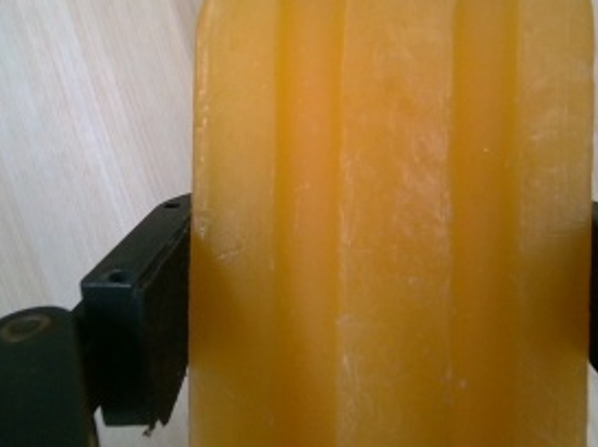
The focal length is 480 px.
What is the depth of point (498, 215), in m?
0.08
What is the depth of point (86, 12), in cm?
18.9
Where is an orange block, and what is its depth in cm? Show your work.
Pixel: (395, 207)
Edge pixels: (193, 184), (590, 184)
Size in the image = 590 − 193 = 397 px
True size ≈ 6.5 cm
Depth = focal length × true size ÷ size in the image = 480 × 6.5 ÷ 397 = 7.9 cm
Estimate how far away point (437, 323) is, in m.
0.08
